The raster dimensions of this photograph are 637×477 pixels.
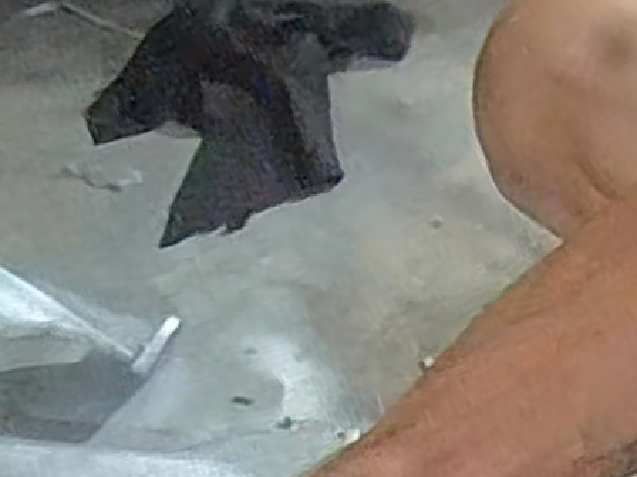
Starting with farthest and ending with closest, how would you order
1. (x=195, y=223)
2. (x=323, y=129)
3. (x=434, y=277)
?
(x=323, y=129) → (x=195, y=223) → (x=434, y=277)

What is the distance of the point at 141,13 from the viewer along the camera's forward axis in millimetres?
1249

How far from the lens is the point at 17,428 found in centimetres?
77.8

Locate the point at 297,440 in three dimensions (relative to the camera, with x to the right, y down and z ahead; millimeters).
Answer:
(-15, 146, 748)

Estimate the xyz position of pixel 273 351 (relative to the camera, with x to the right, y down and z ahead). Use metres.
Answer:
(-0.037, 0.092, 0.836)

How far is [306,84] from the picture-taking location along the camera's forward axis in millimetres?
1116

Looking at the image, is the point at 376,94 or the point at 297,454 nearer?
the point at 297,454

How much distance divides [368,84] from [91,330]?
0.498m

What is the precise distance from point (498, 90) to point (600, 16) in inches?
2.28

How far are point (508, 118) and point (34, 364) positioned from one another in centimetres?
50.2

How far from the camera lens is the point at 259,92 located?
43.01 inches

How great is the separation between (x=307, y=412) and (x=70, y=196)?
0.380 m

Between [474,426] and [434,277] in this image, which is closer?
[474,426]

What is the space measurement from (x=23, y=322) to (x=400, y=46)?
0.599 meters

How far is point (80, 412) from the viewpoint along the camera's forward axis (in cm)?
80.2

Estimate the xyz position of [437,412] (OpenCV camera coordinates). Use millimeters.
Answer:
(37, 55, 327)

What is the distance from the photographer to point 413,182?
1006 mm

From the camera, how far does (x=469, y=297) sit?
2.870 ft

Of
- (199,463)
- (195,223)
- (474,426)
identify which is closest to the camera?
(474,426)

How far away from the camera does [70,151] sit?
110.4 centimetres

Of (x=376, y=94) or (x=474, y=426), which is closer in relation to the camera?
(x=474, y=426)

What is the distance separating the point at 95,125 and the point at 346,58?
0.290 m

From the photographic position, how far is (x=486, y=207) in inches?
38.19
